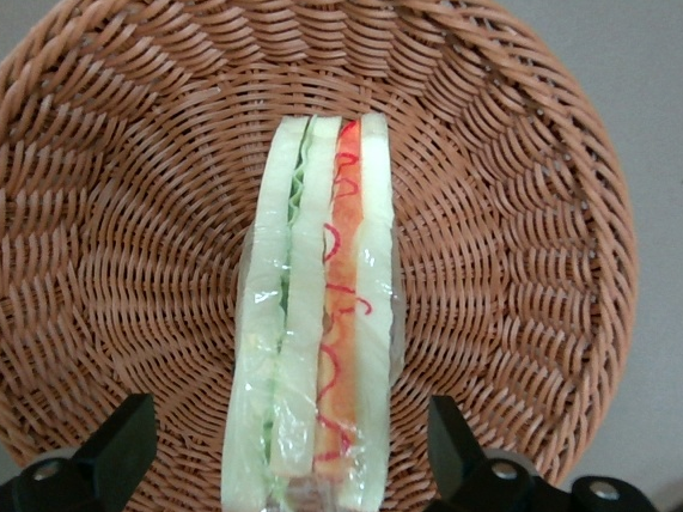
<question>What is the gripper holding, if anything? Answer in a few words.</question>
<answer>Nothing, its jaws are open</answer>
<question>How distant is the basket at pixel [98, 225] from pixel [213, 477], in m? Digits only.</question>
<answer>0.149</answer>
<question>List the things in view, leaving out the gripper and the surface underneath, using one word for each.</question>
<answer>basket, sandwich</answer>
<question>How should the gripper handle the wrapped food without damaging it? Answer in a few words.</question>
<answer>Grip gently, avoid squeezing</answer>
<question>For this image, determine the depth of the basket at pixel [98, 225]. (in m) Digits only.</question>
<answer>0.231</answer>
